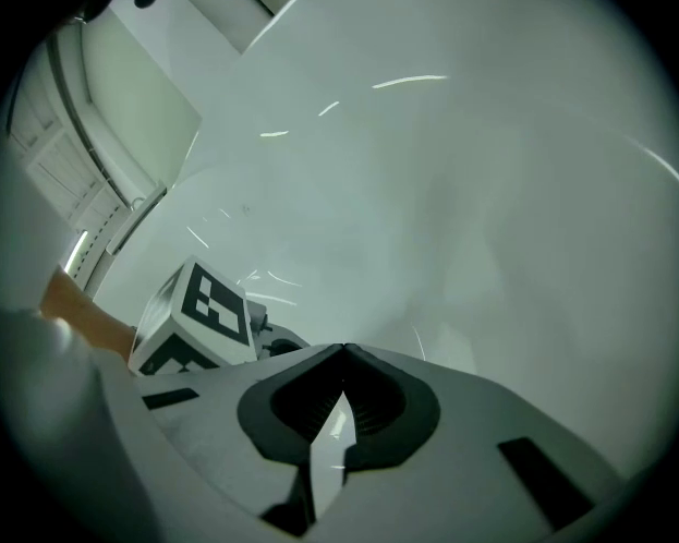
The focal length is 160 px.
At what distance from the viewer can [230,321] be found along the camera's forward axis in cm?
10.3

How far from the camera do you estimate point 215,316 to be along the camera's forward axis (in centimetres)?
9.3

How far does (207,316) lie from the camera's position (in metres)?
0.087

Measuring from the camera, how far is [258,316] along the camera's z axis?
0.139m

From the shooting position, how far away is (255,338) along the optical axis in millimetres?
145
